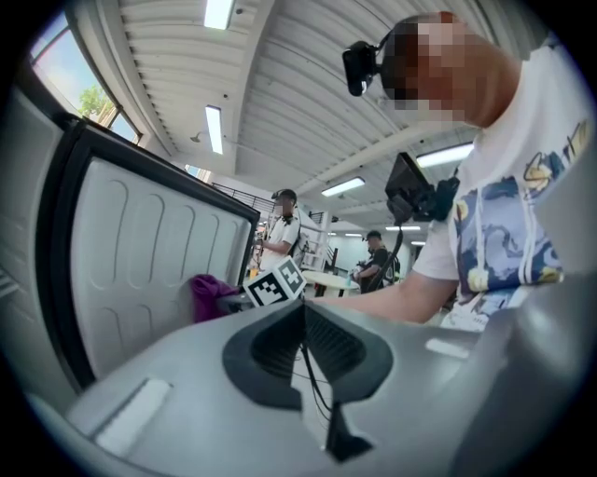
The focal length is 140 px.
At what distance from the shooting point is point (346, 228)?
4382 millimetres

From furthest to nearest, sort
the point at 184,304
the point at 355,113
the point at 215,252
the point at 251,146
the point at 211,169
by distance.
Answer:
the point at 211,169
the point at 251,146
the point at 355,113
the point at 215,252
the point at 184,304

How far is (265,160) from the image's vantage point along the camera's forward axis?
9.125ft

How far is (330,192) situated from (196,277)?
3.02 meters

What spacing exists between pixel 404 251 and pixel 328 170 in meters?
3.95

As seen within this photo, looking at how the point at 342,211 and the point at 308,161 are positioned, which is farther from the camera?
the point at 342,211

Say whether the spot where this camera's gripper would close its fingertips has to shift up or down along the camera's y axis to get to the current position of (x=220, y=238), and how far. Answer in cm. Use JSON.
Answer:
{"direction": "up", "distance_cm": 4.3}

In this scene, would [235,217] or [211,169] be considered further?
[211,169]

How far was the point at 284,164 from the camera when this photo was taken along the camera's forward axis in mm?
2765

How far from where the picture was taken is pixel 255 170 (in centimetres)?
329.9

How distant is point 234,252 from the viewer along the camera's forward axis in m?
0.32

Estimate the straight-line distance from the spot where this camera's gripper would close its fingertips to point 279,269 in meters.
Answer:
0.12

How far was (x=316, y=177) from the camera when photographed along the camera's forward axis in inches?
117.45

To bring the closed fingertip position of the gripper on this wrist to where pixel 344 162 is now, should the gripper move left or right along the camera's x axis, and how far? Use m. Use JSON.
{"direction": "right", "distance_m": 0.767}

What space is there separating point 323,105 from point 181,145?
3404 millimetres

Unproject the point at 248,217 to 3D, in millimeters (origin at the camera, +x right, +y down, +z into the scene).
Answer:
(-126, -39, 332)

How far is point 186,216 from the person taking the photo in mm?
206

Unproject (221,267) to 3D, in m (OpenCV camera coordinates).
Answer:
(-0.187, 0.083, 0.304)

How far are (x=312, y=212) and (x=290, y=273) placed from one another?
4.18 meters

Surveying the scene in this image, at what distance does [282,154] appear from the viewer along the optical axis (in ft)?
8.11

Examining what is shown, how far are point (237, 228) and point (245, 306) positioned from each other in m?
0.18

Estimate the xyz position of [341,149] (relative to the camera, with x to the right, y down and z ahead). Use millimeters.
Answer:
(671, -1344, 1999)

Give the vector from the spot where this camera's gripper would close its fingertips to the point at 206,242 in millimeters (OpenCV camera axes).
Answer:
(-199, -34, 147)

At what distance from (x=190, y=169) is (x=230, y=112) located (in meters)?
2.75

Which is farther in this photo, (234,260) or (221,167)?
(221,167)

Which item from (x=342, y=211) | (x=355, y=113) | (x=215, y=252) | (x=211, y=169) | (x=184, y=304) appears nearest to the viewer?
(x=184, y=304)

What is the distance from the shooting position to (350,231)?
14.365ft
